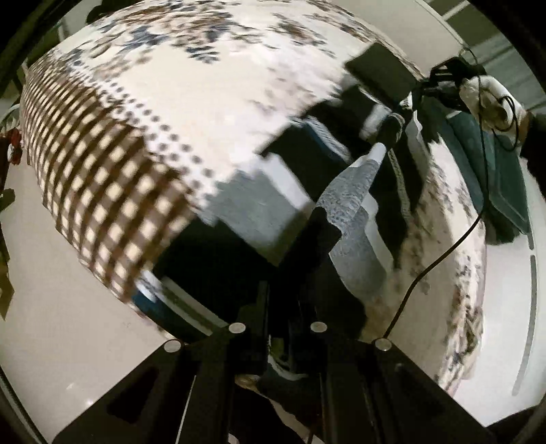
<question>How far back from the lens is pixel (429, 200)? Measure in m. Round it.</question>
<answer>Depth: 0.39 m.</answer>
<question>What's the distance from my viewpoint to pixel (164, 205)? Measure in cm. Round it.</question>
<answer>Maybe 18 cm.</answer>
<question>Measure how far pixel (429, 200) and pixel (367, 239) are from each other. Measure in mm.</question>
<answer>Best guess: 276 mm.</answer>
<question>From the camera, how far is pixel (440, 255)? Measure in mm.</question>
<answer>It's 367 mm away.</answer>
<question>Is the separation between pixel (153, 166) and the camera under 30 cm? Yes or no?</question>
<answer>yes</answer>
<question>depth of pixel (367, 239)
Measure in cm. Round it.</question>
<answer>27 cm or so.</answer>
